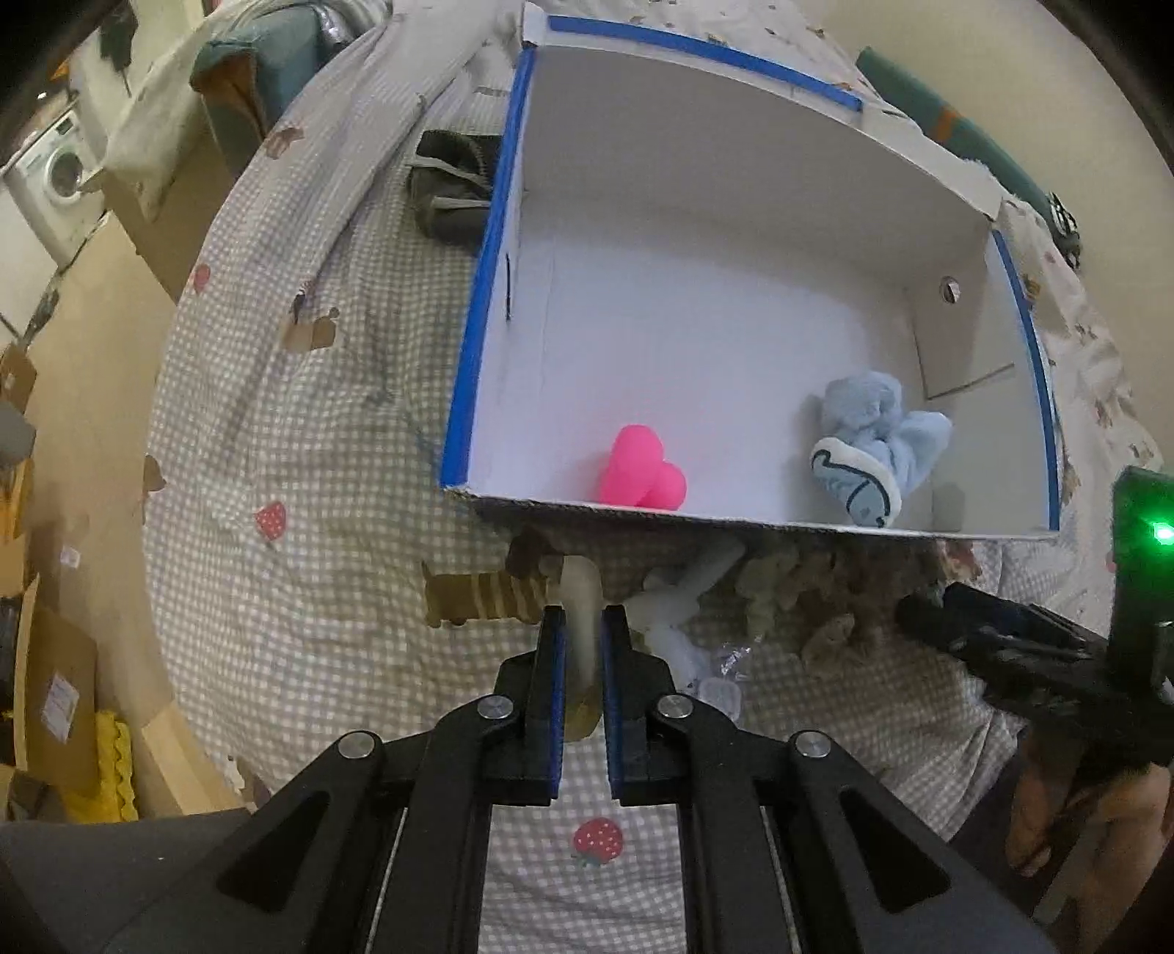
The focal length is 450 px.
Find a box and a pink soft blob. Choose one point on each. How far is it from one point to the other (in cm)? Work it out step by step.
Box: at (715, 233), depth ≈ 27.0 cm
Pink soft blob: at (637, 452), depth ≈ 20.0 cm
Offset in the image plane ≈ 18.1 cm
Depth offset = 27.0 − 20.0 = 7.0 cm
Total distance = √(offset in the image plane² + depth offset²) = √(18.1² + 7.0²) = 19.4 cm
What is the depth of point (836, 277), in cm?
28.1
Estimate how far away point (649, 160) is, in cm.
21.8
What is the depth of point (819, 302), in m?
0.275
